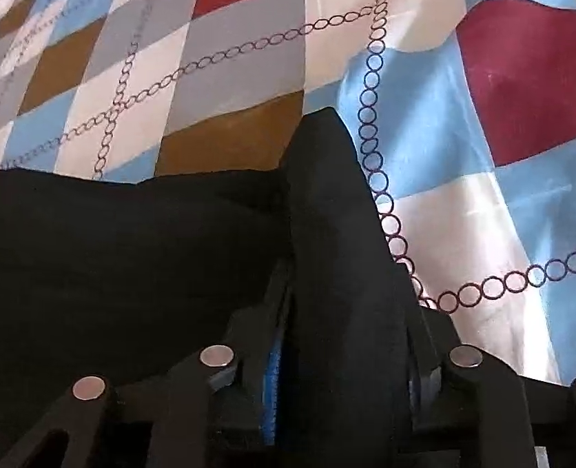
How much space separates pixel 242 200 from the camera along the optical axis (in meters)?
0.160

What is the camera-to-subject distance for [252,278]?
14.6 centimetres

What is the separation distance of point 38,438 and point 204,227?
0.104m

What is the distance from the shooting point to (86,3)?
287 mm

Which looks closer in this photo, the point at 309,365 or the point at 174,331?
the point at 309,365

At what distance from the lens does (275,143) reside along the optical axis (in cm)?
16.8

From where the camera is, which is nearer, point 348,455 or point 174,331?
point 348,455

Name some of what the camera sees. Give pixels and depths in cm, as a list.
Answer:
- garment (52, 280): 16.8 cm

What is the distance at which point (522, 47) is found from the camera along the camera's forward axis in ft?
0.431

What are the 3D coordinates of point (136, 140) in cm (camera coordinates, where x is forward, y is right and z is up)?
(20.0, -7.7, 4.4)

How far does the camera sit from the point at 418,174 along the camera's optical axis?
0.136m

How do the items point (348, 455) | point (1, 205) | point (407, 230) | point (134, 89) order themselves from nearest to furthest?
1. point (348, 455)
2. point (407, 230)
3. point (1, 205)
4. point (134, 89)

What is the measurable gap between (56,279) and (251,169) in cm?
10.1

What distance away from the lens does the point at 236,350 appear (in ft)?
0.294

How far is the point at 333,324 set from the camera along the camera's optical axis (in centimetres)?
9.9

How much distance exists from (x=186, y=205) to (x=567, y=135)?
0.471 ft

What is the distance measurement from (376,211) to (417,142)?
3.9 cm

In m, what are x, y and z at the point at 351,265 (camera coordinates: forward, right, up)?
(0.106, 0.016, -0.008)
